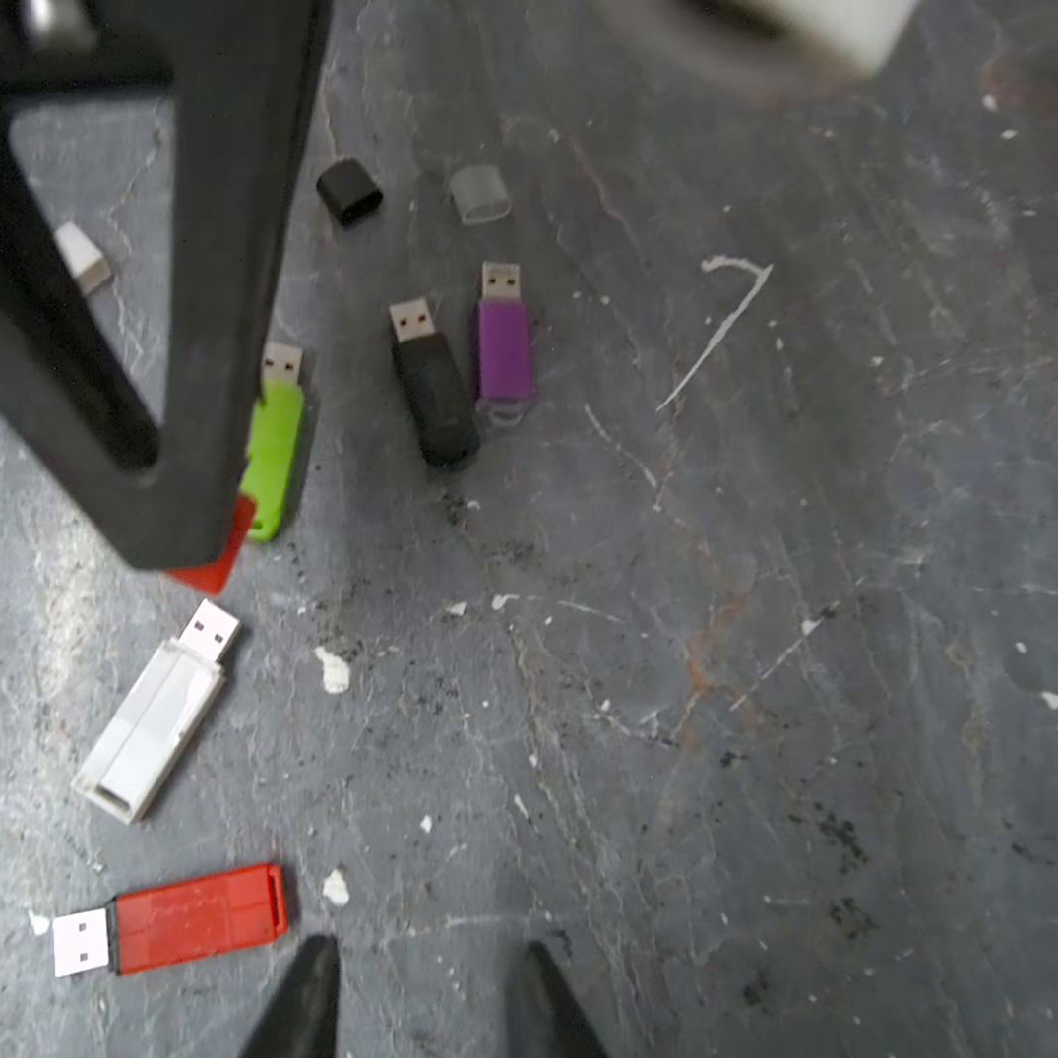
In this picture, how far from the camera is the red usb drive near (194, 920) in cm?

The red usb drive near (194, 920) sits 16.1cm from the camera.

